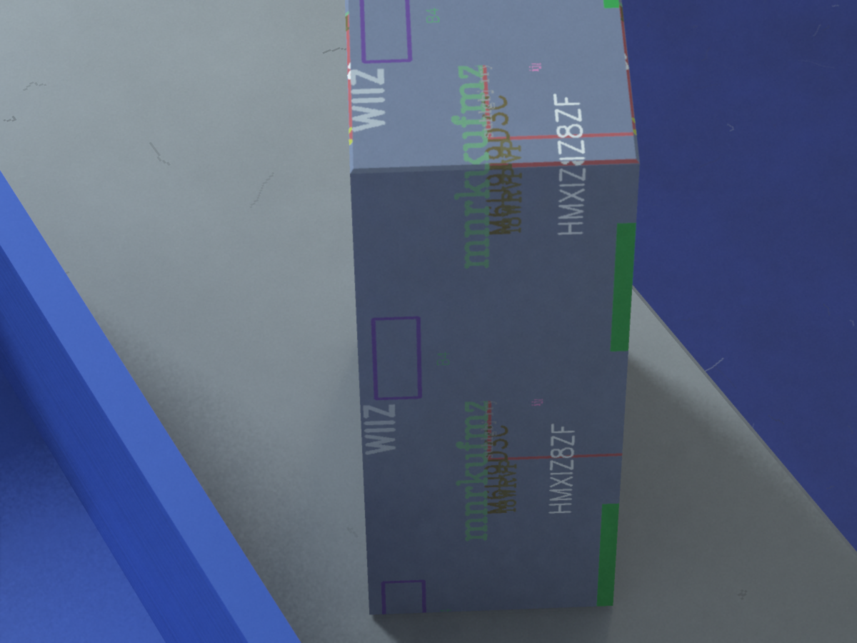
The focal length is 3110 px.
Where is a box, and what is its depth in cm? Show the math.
Pixel: (491, 296)
Edge pixels: (356, 307), (630, 298)
Size in pixels = √((630 − 356)² + (307 − 298)²) = 274 px
True size ≈ 6.4 cm
Distance from the camera = focal length × true size / size in pixels = 3110 × 6.4 / 274 = 72.6 cm
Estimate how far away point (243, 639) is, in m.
0.722
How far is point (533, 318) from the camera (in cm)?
72.5
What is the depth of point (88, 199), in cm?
91.1
